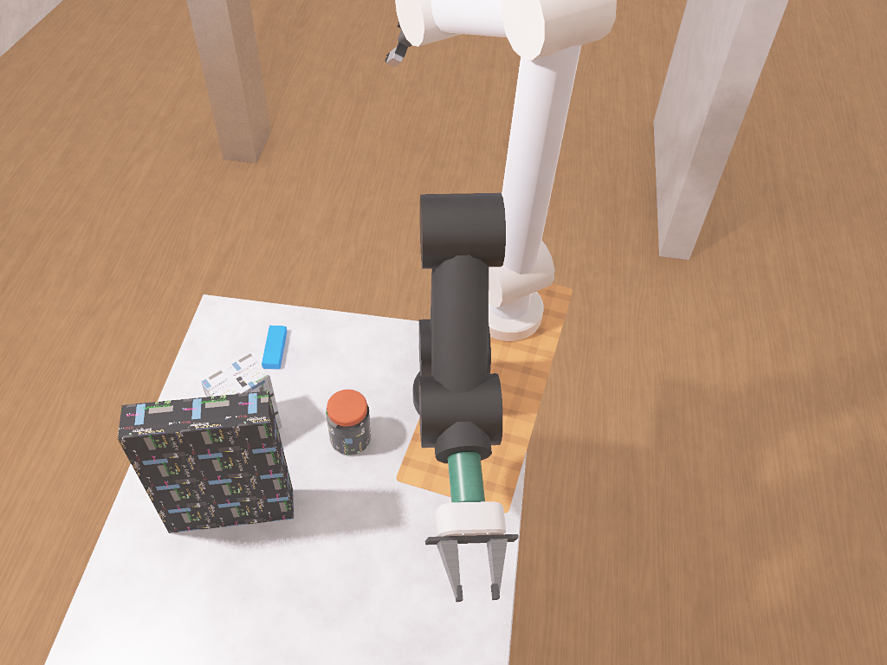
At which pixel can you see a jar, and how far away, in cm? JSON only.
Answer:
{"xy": [348, 422], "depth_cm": 134.5}

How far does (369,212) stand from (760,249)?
1486mm

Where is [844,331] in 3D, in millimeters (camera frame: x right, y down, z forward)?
(1391, -4, 2816)

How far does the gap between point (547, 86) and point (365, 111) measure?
247.7cm

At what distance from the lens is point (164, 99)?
3522 mm

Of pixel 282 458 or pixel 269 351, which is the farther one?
pixel 269 351

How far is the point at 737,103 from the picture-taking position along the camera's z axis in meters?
2.474

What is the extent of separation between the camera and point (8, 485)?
2.357 m

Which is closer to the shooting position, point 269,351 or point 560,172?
point 269,351

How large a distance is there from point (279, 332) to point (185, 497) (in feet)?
1.374

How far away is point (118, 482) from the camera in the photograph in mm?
2373

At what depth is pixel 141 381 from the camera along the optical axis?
8.523 ft

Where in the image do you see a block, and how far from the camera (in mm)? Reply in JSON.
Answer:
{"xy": [274, 347], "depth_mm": 1546}

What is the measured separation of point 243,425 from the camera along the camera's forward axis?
1.114 meters

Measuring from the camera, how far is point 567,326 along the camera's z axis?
9.157ft

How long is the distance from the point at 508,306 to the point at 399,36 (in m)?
0.552

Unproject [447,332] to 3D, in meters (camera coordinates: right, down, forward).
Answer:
(0.006, -0.001, 1.154)

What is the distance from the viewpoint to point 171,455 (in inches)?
45.09

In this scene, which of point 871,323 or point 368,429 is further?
point 871,323
